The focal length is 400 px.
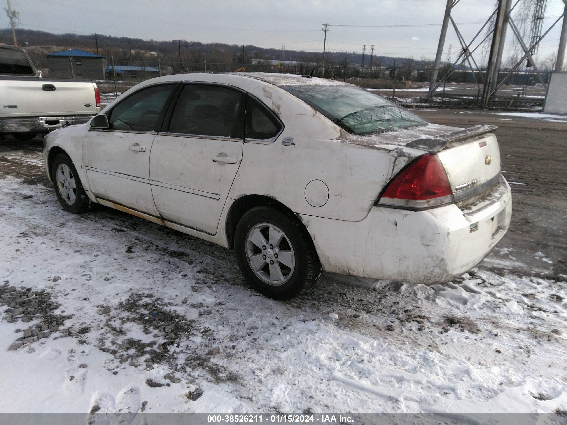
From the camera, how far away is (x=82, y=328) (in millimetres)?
2783

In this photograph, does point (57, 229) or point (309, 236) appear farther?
point (57, 229)

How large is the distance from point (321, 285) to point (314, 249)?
69 cm

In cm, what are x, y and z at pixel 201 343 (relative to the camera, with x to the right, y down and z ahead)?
(-55, 87, 266)

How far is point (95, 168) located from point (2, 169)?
4186 millimetres

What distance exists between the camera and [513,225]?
4.65 metres

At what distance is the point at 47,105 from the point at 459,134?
8308 millimetres

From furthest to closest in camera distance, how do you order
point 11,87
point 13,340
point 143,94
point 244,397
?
point 11,87, point 143,94, point 13,340, point 244,397

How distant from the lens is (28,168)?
7.35m

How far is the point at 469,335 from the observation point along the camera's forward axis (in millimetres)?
2748

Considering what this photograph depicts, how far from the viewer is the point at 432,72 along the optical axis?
23.3m

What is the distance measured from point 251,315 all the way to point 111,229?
2438 mm

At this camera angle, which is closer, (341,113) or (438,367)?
(438,367)

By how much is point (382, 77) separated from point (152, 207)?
121 ft

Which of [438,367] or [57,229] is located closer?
[438,367]

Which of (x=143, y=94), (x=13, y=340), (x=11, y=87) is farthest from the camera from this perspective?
(x=11, y=87)

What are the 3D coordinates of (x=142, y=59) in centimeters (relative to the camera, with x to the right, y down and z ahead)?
(-1570, -1704, 4462)

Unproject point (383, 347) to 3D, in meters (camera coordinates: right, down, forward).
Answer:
(0.66, 0.89, 2.64)

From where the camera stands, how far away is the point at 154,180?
12.2 feet

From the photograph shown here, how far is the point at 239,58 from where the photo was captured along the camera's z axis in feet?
122

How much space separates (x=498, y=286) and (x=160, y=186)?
307 centimetres

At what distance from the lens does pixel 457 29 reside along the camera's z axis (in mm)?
22031

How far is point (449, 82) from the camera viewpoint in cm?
3547
